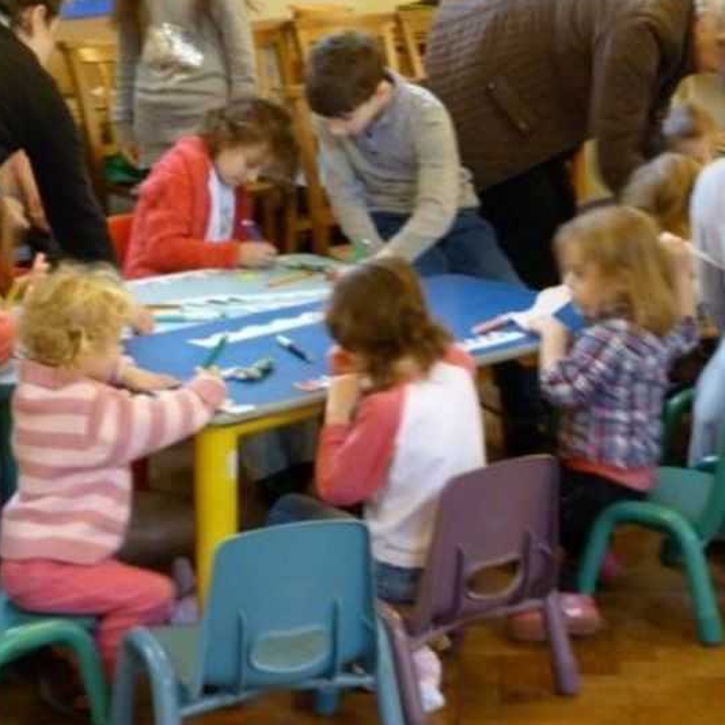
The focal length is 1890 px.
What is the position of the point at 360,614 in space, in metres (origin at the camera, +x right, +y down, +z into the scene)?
(0.00, 0.39, 2.95)

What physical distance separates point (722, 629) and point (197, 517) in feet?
3.48

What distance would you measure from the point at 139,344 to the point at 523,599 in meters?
0.86

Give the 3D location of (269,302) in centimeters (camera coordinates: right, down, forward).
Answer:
(-19, -12, 382)

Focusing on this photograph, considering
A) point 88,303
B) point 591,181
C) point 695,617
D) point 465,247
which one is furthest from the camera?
point 591,181

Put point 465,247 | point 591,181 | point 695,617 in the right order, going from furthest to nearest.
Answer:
point 591,181, point 465,247, point 695,617

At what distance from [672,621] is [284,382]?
937 mm

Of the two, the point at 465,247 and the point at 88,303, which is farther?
the point at 465,247

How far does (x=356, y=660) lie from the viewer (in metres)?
3.01

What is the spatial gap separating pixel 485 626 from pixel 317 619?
2.58 feet

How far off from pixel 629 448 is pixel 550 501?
0.36 m

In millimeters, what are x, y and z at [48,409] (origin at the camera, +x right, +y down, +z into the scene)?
(-497, 74, 3002)

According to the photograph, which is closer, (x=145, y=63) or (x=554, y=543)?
(x=554, y=543)

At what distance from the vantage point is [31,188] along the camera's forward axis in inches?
179

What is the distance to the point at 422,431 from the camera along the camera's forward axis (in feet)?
10.1

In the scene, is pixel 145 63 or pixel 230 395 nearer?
pixel 230 395

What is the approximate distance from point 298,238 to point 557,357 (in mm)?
2295

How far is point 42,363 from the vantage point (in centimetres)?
302

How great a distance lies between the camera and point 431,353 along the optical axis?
311 cm

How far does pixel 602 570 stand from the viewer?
3.81 metres

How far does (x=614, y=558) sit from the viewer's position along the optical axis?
3.89 meters

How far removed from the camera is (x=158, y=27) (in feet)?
15.5

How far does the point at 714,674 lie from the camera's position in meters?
3.41
